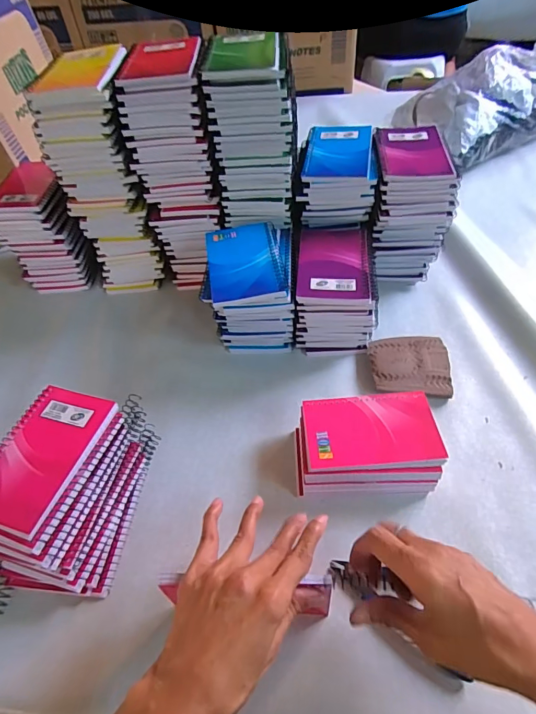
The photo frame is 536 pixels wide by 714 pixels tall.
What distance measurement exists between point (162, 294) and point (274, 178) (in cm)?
25.3

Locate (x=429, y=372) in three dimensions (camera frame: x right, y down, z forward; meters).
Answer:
(0.191, 0.019, 0.494)

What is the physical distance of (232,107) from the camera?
45.8 cm

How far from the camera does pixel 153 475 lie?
45.0 centimetres

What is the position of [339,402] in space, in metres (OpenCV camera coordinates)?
(0.076, 0.048, 0.445)

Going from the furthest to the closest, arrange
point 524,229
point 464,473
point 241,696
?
point 524,229
point 464,473
point 241,696

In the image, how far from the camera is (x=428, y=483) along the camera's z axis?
404 millimetres

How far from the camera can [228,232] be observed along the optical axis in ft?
1.74

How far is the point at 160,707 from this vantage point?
23.9cm

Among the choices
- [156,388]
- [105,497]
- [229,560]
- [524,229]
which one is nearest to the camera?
[229,560]

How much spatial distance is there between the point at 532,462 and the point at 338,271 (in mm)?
290

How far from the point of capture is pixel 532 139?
864 millimetres

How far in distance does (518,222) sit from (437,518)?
55.3 centimetres

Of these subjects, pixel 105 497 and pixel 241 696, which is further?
pixel 105 497

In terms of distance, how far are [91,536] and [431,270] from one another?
561 millimetres

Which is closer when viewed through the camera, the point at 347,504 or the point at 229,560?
the point at 229,560

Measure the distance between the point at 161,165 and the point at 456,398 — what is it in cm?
45.1

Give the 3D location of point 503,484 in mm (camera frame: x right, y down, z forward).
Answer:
(238, 129, 422)

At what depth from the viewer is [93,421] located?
392 mm

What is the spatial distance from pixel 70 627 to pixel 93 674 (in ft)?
0.14

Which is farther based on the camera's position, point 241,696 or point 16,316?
point 16,316

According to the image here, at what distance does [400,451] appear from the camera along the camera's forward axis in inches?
15.85

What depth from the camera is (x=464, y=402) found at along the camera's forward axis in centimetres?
48.5
